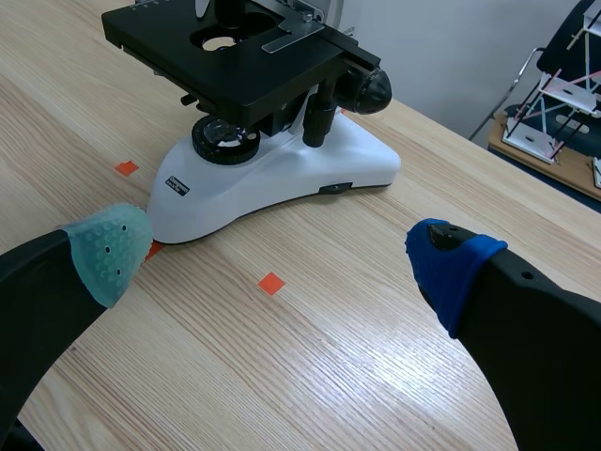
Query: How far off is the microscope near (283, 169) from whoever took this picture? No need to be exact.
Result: ~38 centimetres
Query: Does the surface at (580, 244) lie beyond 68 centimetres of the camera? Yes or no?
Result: no
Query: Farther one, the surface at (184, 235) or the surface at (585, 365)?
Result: the surface at (184, 235)
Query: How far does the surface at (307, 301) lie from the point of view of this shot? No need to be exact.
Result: ~36 centimetres
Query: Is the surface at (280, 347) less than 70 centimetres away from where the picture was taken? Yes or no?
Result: yes
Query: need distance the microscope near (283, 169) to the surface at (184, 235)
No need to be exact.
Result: ~12 centimetres
